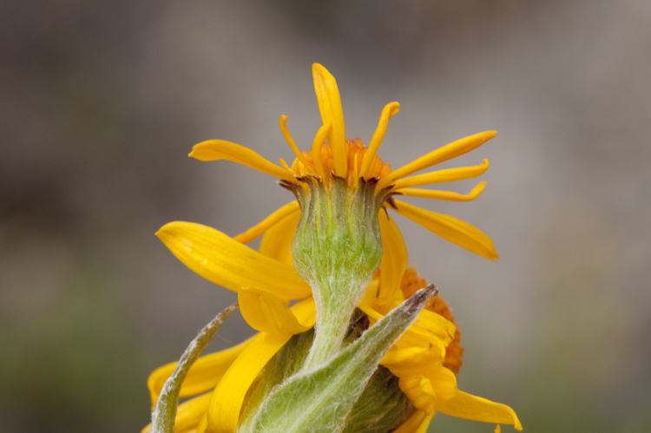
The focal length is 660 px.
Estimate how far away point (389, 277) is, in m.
0.053
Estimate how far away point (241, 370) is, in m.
0.048
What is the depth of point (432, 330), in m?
0.048
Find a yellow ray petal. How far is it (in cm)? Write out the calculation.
Position in the image: (231, 261)
Opposite edges: (158, 232), (309, 294)
Size in the image = √((309 − 158)² + (294 − 232)²) = 163 px
Actual size ≈ 1.2 cm
Distance = focal length × actual size ÷ size in the image = 660 × 1.2 ÷ 163 = 4.9 cm
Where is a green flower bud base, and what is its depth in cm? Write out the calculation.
Position in the image: (335, 252)
Opposite edges: (326, 360), (340, 178)
Size in the image = √((340 − 326)² + (360 − 178)²) = 183 px
Actual size ≈ 1.3 cm
Distance = focal length × actual size ÷ size in the image = 660 × 1.3 ÷ 183 = 4.7 cm
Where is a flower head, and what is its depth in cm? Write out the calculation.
Position in the image: (367, 167)
Opposite edges: (198, 144), (476, 196)
Size in the image = √((476 − 198)² + (196 − 144)²) = 283 px
Actual size ≈ 2.1 cm
Distance = focal length × actual size ÷ size in the image = 660 × 2.1 ÷ 283 = 4.9 cm
